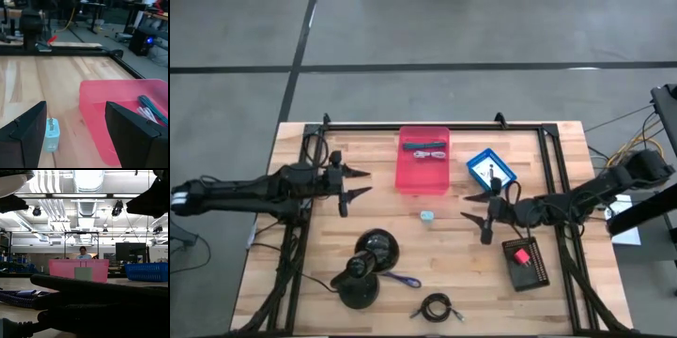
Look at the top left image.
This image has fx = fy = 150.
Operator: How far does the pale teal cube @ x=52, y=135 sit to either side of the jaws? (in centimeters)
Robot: 3.2 cm left.
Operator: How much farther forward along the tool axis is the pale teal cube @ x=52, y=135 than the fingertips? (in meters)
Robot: Approximately 0.113 m.
